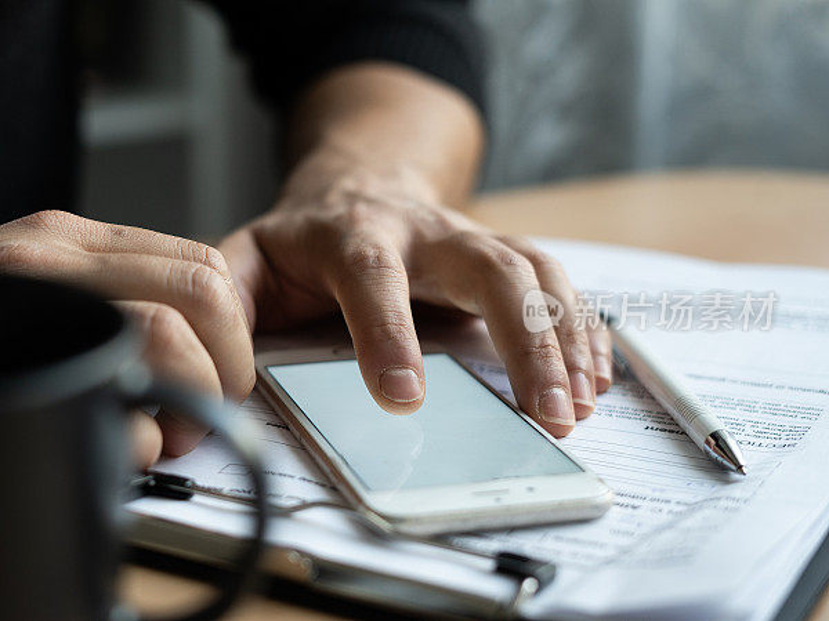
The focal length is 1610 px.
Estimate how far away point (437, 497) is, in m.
0.43
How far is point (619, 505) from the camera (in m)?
0.44
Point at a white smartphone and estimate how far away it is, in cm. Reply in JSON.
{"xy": [429, 447], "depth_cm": 46.7}
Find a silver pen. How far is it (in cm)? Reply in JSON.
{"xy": [676, 399], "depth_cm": 51.1}
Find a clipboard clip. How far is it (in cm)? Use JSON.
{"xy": [310, 570], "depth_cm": 41.6}
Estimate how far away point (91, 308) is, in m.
0.36
